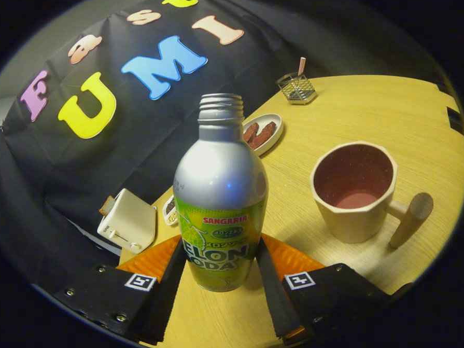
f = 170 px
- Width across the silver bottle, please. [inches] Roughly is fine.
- 2 inches.
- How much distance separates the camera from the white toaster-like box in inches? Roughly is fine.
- 15 inches.
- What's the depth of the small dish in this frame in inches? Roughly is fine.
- 18 inches.
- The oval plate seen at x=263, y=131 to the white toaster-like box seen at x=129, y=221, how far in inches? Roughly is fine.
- 18 inches.
